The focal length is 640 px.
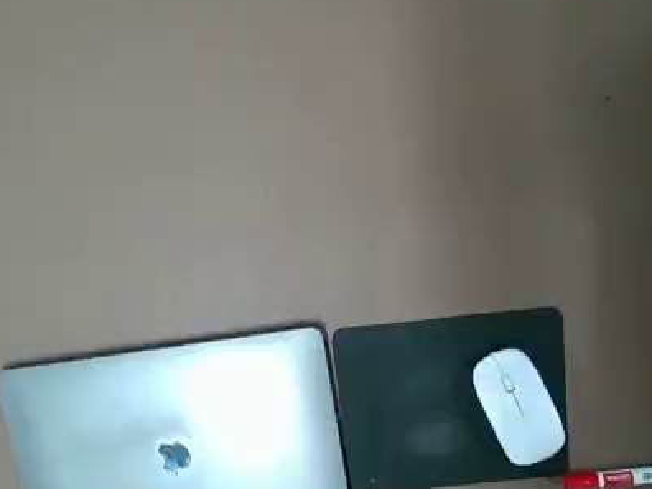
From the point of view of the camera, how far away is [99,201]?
22.51 inches

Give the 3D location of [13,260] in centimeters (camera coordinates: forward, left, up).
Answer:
(58.2, 27.8, -1.6)

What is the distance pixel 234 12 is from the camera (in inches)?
21.64

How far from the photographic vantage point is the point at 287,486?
580 mm

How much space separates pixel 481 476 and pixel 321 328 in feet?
0.673

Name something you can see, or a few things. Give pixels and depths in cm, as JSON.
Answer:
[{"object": "marker", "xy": [642, 478], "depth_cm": 56.1}]

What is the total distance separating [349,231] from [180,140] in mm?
165

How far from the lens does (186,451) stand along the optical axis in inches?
22.87

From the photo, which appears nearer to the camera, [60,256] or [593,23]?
[593,23]

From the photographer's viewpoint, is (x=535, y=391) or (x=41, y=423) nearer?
(x=535, y=391)

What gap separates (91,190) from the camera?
1.873ft

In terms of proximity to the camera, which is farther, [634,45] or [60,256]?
[60,256]

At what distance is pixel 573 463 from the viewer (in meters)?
0.573

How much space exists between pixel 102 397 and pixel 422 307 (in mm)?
301

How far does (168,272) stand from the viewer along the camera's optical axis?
575 mm

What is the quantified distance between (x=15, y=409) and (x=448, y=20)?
1.691 feet

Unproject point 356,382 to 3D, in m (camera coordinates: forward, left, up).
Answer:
(0.572, -0.028, -0.126)

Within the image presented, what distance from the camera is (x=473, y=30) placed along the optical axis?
540 millimetres
